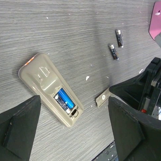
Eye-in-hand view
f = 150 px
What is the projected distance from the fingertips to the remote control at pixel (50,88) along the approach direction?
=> 44 mm from the fingertips.
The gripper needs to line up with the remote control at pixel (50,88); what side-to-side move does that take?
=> Close to 35 mm left.
